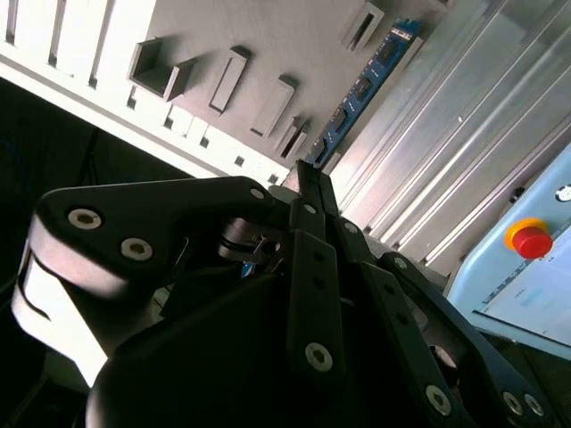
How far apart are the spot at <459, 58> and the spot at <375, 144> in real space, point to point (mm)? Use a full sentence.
A string stretched from the spot at <459, 58> to the spot at <375, 144> would measure 100 mm.

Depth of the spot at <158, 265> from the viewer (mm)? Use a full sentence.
Along the camera's viewing axis, the spot at <158, 265> is 73 mm out.

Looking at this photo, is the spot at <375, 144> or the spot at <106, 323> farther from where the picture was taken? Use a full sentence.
From the camera's viewpoint, the farther of the spot at <375, 144> and the spot at <106, 323> is the spot at <375, 144>.

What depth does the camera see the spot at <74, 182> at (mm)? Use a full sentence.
The camera is separated from the spot at <74, 182> by 1357 mm.

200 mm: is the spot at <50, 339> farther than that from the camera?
No

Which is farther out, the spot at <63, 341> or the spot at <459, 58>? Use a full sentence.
Looking at the spot at <63, 341> and the spot at <459, 58>, the one further back is the spot at <459, 58>.

